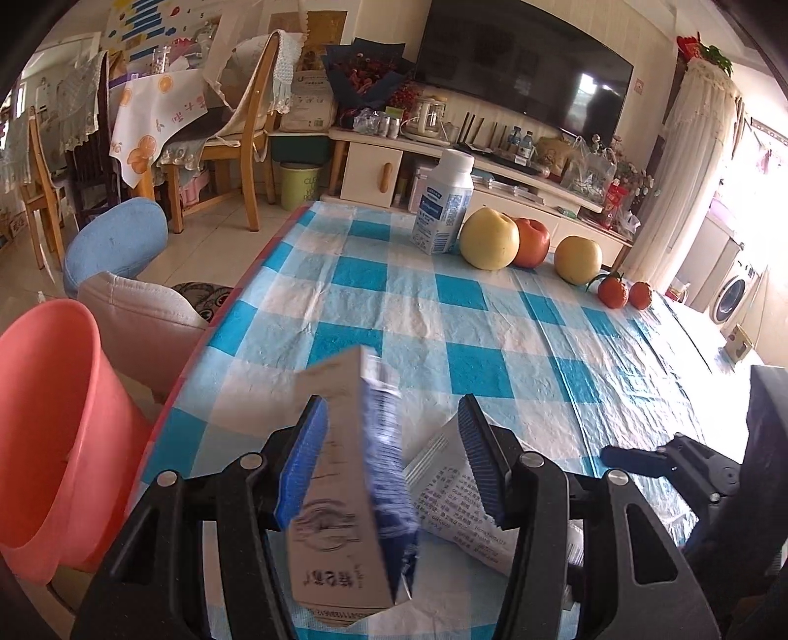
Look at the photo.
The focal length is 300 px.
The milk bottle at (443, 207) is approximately 6 centimeters in width.
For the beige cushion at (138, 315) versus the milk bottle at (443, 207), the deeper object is the milk bottle.
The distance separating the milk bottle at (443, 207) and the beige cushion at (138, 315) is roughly 35 centimeters.
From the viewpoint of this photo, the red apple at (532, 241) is 38 centimeters away.
